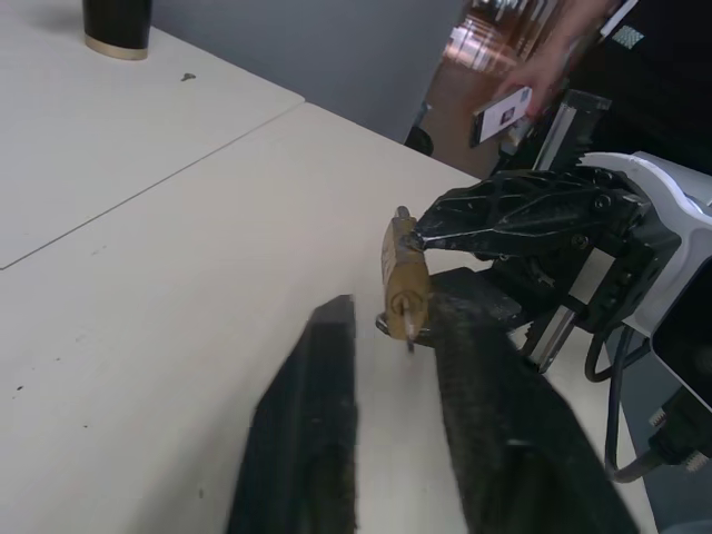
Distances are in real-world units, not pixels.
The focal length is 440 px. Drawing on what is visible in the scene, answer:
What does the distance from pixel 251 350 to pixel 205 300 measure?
1.76 inches

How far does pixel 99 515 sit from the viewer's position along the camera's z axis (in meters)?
0.165

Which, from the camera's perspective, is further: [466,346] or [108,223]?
[108,223]

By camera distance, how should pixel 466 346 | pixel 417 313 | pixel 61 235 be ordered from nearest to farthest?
pixel 466 346
pixel 417 313
pixel 61 235

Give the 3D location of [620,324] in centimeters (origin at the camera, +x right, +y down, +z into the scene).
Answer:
(9.2, 1.9, 15.4)

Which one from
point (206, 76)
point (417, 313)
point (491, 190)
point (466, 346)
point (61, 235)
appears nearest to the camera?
point (466, 346)

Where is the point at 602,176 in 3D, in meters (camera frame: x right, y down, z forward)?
(0.081, -0.031, 0.146)

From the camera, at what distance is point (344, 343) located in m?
0.079

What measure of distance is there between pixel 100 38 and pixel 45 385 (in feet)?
1.457

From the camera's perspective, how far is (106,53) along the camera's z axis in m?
0.488

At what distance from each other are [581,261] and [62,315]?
0.239 m

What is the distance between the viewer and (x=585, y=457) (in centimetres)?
6.4

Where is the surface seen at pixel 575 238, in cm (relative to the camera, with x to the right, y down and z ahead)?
(6.9, -1.0, 13.9)

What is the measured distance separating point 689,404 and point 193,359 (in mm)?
212

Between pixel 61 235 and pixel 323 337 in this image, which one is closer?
pixel 323 337

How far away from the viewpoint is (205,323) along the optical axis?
251 millimetres

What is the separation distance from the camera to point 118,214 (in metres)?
0.298

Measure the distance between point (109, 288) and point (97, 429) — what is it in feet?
0.289

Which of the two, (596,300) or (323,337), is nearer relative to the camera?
(323,337)

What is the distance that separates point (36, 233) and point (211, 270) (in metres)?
0.104

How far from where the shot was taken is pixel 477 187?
12.9cm

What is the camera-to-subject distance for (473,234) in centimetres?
11.8

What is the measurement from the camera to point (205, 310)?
259 mm
